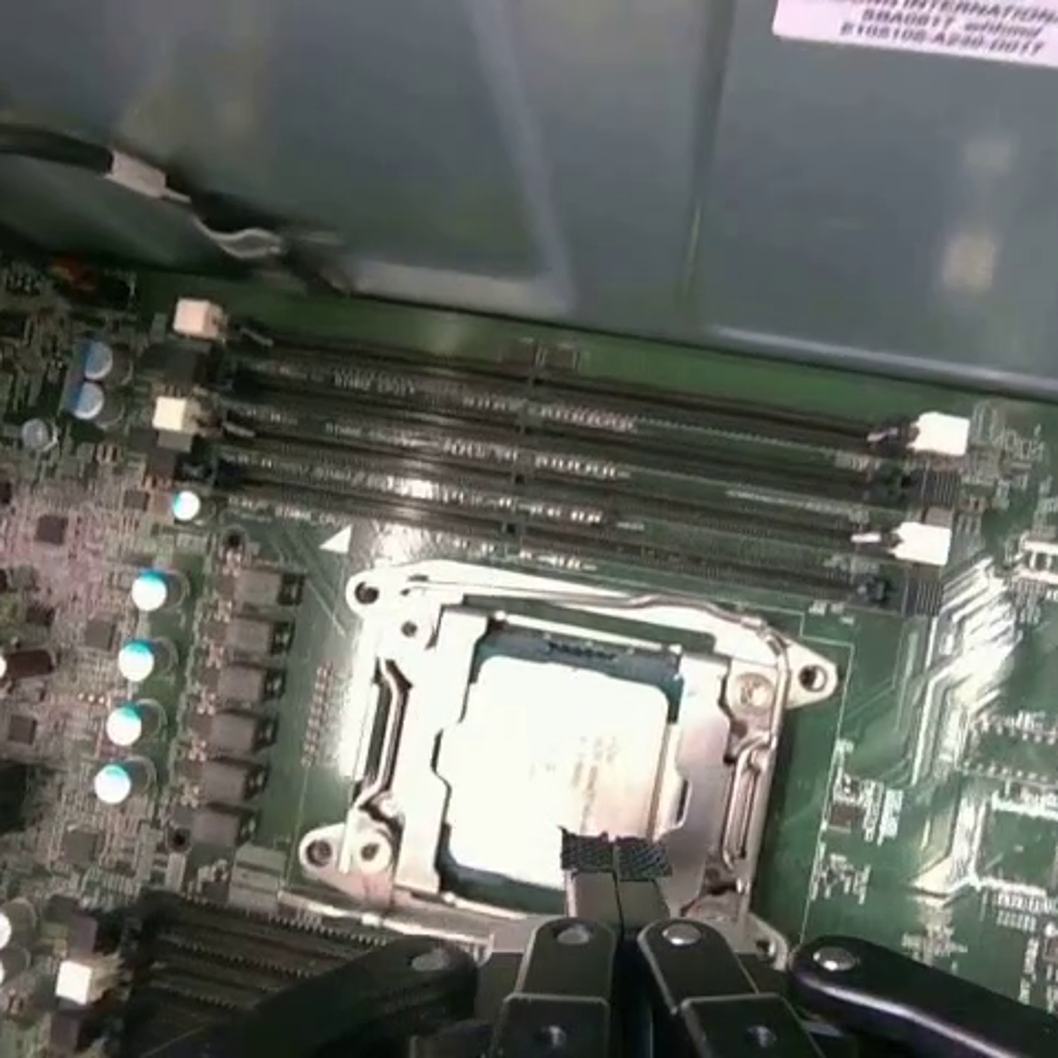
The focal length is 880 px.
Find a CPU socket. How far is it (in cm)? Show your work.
Pixel: (541, 706)
Opposite edges: (365, 736), (765, 799)
Size in pixels = √((765 − 365)² + (799 − 736)²) = 405 px
Physical size ≈ 8.3 cm
Depth = focal length × physical size ÷ size in pixels = 880 × 8.3 ÷ 405 = 18.0 cm
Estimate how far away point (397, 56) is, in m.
0.099
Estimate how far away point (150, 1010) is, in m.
0.182
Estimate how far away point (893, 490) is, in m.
0.169
